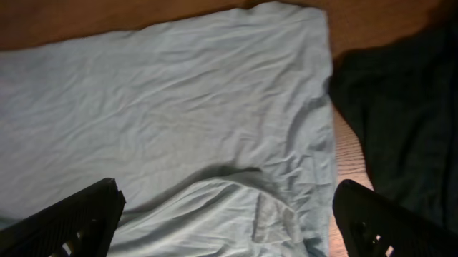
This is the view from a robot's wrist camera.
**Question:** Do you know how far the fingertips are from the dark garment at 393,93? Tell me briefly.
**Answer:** The dark garment at 393,93 is 25.9 cm away.

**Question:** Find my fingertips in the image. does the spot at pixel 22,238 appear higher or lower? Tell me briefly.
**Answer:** The spot at pixel 22,238 is lower in the image.

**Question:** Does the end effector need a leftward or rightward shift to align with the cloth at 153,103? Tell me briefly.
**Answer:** Pretty sure it's left.

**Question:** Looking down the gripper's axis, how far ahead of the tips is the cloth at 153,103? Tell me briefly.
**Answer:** Approx. 20.4 cm.

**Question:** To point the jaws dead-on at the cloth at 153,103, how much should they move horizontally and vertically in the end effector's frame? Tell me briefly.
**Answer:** You'd move 9.3 cm to the left and 2.2 cm down.

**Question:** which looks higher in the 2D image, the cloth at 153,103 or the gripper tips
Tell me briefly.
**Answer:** The cloth at 153,103 is higher in the 2D image.

